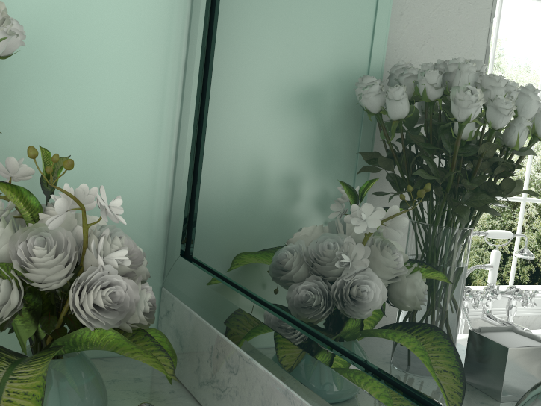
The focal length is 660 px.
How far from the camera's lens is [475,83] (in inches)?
22.9

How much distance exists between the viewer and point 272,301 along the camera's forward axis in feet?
2.94

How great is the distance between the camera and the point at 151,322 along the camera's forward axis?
0.95m

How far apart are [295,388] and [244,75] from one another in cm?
48

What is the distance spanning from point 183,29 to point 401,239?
2.35 ft

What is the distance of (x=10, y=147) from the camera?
1112 millimetres

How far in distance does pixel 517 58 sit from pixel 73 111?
0.82 metres

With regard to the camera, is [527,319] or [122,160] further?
[122,160]

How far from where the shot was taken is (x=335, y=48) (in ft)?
2.59

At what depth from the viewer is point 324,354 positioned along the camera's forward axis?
29.6 inches

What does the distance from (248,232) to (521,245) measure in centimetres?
51

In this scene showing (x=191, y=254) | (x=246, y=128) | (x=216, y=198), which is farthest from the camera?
(x=191, y=254)

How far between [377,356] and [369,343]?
18 mm

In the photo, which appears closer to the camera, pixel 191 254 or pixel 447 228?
pixel 447 228

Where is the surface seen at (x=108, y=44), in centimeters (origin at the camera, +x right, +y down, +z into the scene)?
(-28, -27, 116)

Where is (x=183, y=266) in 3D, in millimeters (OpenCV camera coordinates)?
(-150, 111, 1163)

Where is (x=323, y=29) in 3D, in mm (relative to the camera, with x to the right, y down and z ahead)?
(66, -216, 819)

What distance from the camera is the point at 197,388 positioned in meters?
1.08

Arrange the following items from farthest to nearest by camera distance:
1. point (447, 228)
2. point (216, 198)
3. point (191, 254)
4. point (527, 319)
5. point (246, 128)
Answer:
point (191, 254), point (216, 198), point (246, 128), point (447, 228), point (527, 319)

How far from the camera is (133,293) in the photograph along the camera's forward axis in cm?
90

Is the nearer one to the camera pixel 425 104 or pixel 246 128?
pixel 425 104

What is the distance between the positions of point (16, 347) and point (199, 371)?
335mm

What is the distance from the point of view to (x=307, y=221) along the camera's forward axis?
0.83 metres
